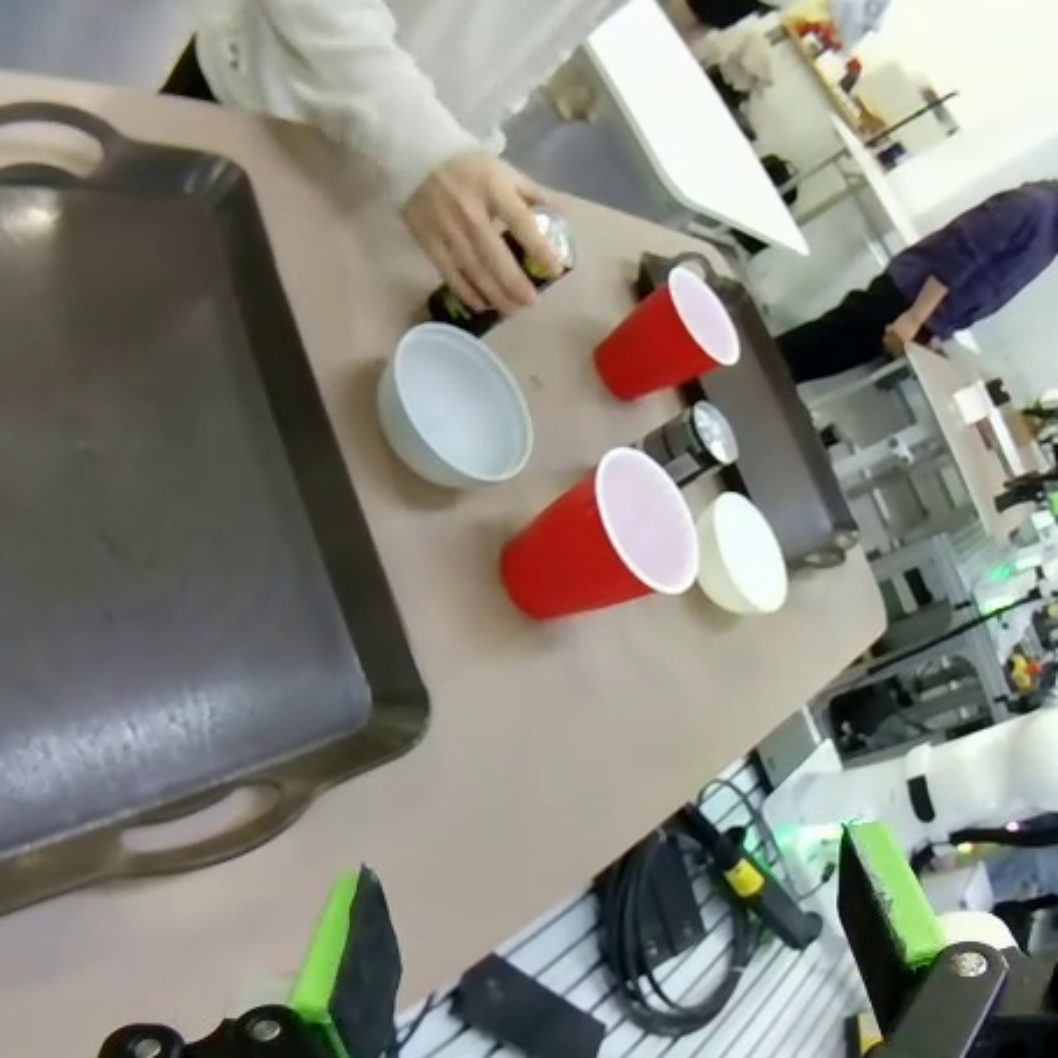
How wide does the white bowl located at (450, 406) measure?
11.1 cm.
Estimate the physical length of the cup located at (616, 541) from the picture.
12.5 cm.
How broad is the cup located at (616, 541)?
7.9 cm.
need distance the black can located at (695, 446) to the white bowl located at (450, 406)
18.0 cm.
